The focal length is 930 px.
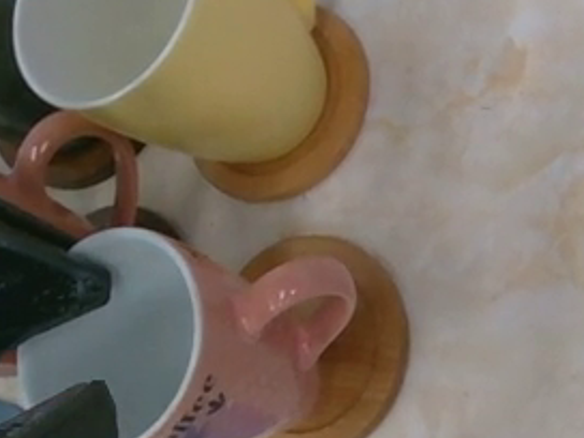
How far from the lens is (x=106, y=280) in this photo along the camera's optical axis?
29.2 cm

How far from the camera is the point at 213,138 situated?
35.1 centimetres

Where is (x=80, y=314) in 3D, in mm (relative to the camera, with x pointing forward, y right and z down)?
(297, -64, 30)

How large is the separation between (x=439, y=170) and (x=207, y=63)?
103mm

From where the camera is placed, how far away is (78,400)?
135 mm

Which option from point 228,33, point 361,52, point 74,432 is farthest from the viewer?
point 361,52

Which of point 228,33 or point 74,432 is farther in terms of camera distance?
point 228,33

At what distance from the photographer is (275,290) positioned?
0.910 ft

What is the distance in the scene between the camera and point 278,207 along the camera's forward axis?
40.1 centimetres

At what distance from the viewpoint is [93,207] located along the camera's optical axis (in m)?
0.46

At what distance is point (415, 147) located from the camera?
37.3 cm

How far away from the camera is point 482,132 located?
1.176ft

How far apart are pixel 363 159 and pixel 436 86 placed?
42 millimetres

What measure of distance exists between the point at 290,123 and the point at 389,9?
6.8cm

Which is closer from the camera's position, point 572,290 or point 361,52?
point 572,290

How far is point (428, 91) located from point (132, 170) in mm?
124

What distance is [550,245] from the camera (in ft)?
1.09

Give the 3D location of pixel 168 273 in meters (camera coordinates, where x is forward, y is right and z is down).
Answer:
(0.280, -0.035, 0.016)

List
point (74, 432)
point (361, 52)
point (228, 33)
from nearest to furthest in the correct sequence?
1. point (74, 432)
2. point (228, 33)
3. point (361, 52)

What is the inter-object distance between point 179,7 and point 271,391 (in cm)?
15.8

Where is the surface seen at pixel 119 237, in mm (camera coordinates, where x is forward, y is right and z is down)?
(288, -51, 6)

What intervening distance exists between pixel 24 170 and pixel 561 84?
0.661 feet
